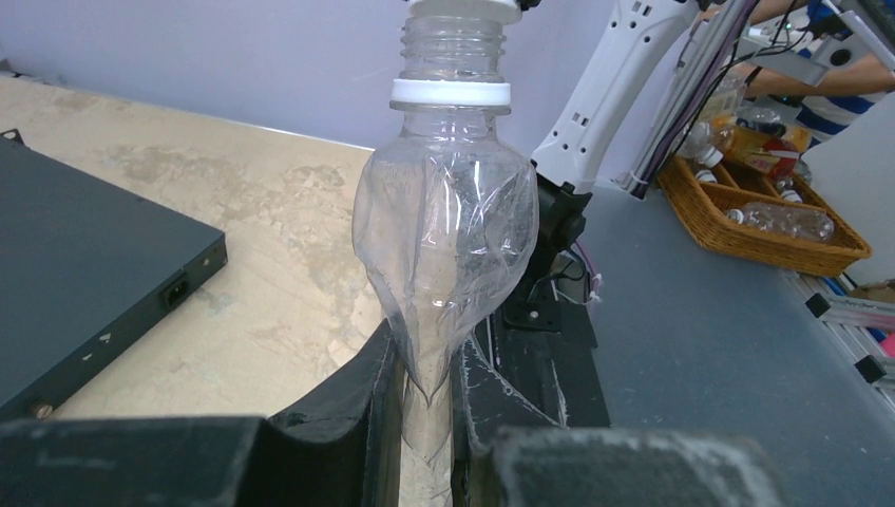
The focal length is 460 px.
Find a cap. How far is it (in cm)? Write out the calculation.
Pixel: (412, 90)
Opposite edges: (393, 90), (510, 96)
Span in pixels = √((510 - 393)² + (96 - 90)²) = 117 px
Physical span ≈ 2.9 cm
Distance = focal length · physical span / span in pixels = 460 · 2.9 / 117 = 11.4 cm
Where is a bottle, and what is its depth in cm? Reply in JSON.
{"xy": [797, 222], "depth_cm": 76.4}
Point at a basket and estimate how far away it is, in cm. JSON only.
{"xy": [700, 201], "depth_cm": 74.0}
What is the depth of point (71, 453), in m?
0.032
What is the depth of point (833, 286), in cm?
74.4
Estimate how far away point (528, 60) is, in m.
0.705
